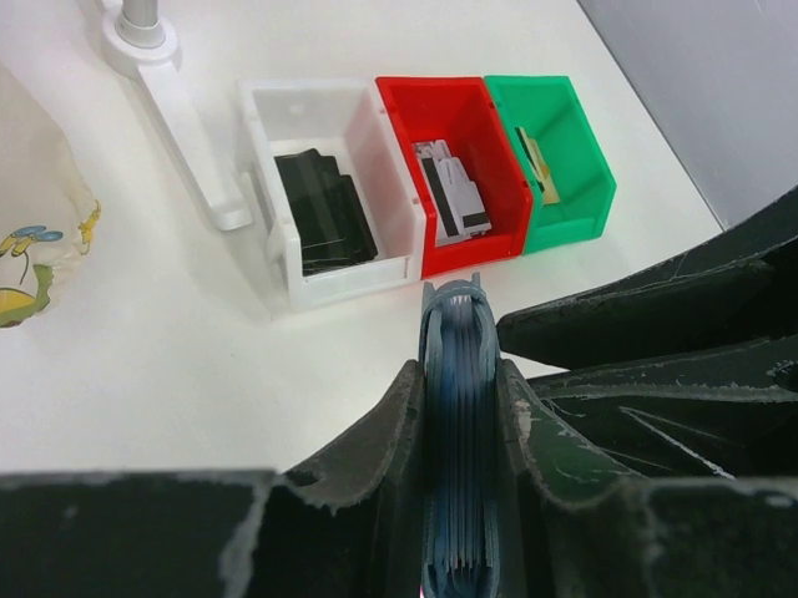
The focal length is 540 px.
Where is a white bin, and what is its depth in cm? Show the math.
Location: (318, 112)
Edges: (319, 80), (356, 296)
Size in pixels = √((356 − 319)² + (296 − 80)²) = 219 px
Real size ≈ 18.7 cm
Distance = focal length × real size / size in pixels = 540 × 18.7 / 219 = 46.1 cm
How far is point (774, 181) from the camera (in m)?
0.782
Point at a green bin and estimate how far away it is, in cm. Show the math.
Location: (539, 106)
Edges: (537, 76), (575, 240)
Size in pixels = √((575 − 537)² + (240 − 76)²) = 168 px
Real size ≈ 18.2 cm
Distance = focal length × real size / size in pixels = 540 × 18.2 / 168 = 58.5 cm
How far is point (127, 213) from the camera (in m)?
0.422
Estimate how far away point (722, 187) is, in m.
0.845
